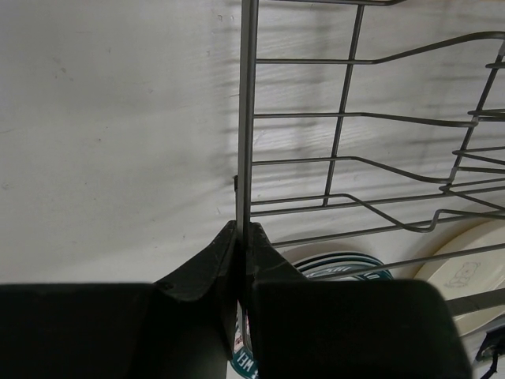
how far to the cream plate at (474,274) from the fingertips
Round it. Reply in plain English.
Distance from the fingertips to the cream plate at (474,274): 0.37 m.

